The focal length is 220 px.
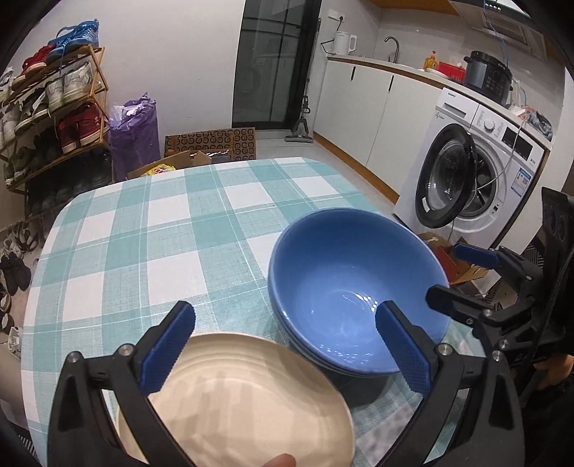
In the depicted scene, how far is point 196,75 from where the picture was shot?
0.79 metres

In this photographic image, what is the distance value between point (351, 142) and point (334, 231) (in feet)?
5.27

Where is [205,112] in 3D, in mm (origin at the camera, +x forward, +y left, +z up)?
(954, 416, 655)

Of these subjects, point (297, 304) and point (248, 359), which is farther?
point (297, 304)

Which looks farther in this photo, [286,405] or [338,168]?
[338,168]

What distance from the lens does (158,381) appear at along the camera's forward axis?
0.06 m

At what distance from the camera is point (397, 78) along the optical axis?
0.99m

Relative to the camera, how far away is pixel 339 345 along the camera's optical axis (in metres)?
0.21

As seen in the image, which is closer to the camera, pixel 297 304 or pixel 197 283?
pixel 297 304

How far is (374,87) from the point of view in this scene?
1179 mm

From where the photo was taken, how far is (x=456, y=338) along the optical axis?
234 mm

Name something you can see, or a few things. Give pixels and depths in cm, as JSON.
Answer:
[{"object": "bench", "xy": [161, 230], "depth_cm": 31.1}, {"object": "blue bowl", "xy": [355, 291], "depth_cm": 24.9}, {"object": "cream plate", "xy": [233, 402], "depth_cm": 15.7}]

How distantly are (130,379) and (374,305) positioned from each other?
24.8 centimetres

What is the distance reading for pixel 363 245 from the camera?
9.74 inches

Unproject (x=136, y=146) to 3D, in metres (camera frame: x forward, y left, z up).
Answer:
(0.652, 0.577, 0.356)

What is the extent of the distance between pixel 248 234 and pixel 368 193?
1287 millimetres

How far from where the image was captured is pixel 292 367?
173 mm
